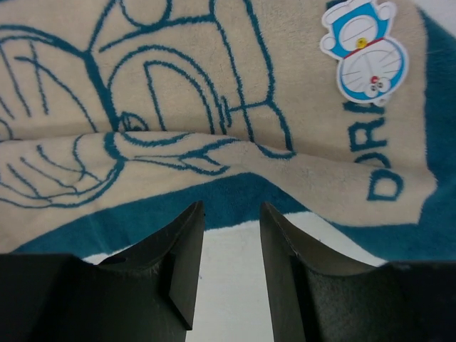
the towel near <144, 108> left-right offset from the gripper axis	7.8 cm left.
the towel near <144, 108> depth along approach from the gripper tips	12.4 cm.
